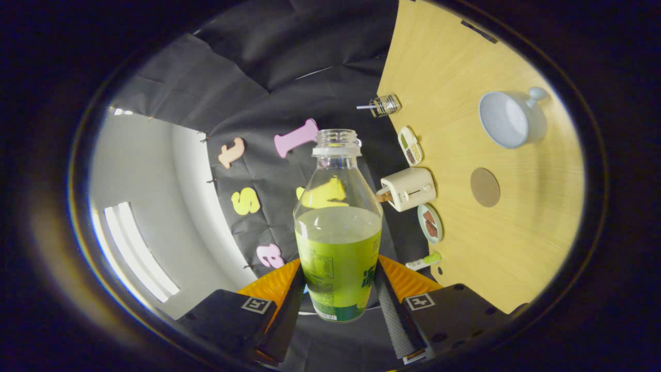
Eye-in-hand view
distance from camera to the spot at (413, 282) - 8.6 cm.
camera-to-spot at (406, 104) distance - 53.6 cm.
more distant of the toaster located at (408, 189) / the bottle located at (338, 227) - The toaster.
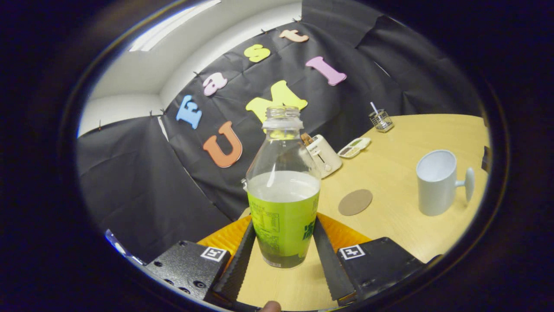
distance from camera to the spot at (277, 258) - 11.1 cm.
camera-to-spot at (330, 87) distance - 72.9 cm.
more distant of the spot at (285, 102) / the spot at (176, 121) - The spot at (176, 121).
